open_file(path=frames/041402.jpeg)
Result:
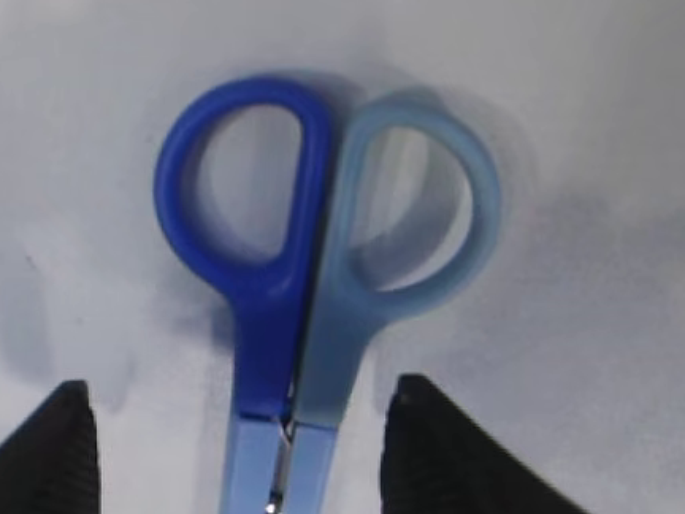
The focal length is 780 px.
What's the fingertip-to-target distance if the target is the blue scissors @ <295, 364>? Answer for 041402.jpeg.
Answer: Roughly 0.5 inches.
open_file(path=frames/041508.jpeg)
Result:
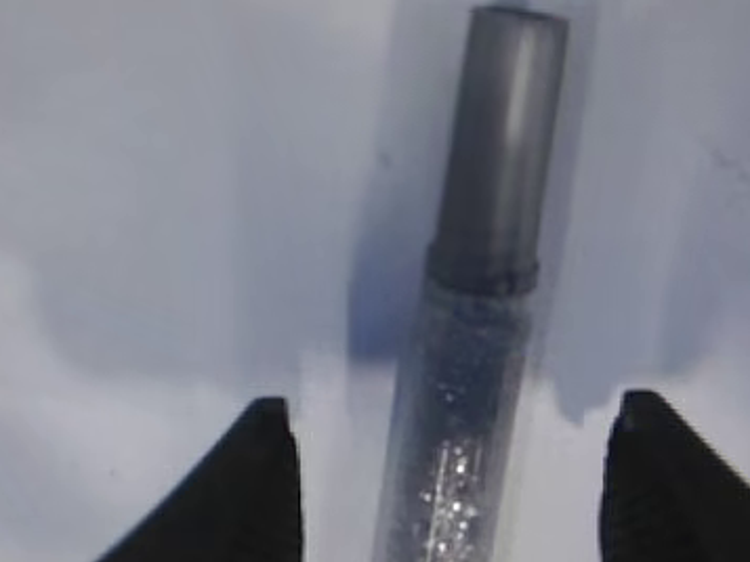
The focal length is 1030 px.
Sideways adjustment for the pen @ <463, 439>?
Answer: 0.1 inches right.
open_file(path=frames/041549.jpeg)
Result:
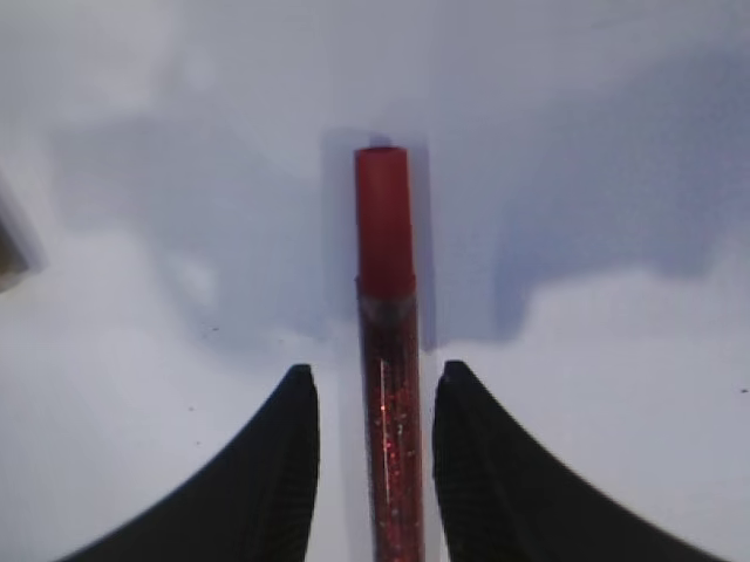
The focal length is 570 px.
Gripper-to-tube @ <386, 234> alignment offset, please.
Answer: 0.1 inches right, 1.0 inches up.
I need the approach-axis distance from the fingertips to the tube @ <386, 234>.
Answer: Roughly 0.7 inches.
